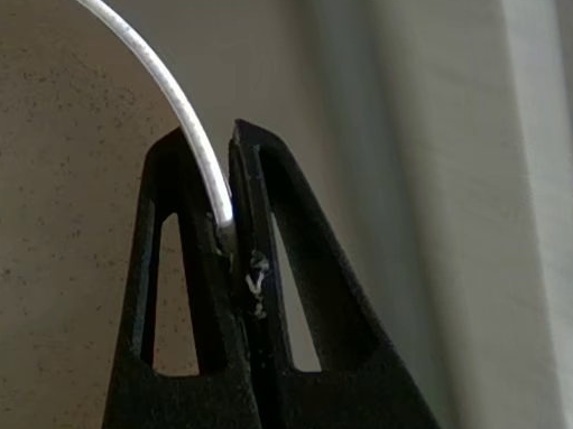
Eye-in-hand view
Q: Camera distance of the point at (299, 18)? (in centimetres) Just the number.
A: 26.0
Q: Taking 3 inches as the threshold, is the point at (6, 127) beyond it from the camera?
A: yes
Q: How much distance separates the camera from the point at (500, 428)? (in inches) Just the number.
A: 12.0
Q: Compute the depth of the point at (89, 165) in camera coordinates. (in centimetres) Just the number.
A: 15.7
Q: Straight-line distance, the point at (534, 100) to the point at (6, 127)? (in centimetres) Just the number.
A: 17.4
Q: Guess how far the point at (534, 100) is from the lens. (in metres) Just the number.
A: 0.253
